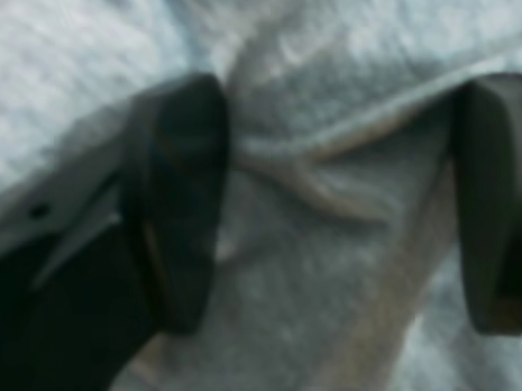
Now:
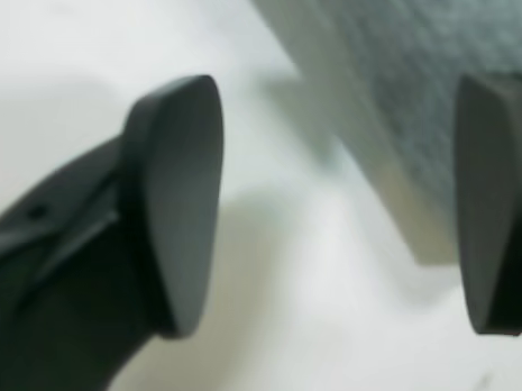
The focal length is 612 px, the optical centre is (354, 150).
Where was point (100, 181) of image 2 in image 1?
on the gripper
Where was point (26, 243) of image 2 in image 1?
on the gripper
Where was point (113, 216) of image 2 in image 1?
on the gripper
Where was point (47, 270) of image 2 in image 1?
on the gripper
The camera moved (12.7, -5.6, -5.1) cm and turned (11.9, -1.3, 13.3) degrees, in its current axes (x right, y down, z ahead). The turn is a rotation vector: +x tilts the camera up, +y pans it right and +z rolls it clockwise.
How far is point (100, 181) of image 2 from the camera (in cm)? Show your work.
Same point in image 1: it moves with the camera, so can't triangulate
Estimated depth ~ 8.7 cm
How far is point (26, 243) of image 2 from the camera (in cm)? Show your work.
Same point in image 1: it moves with the camera, so can't triangulate
Estimated depth ~ 7.2 cm
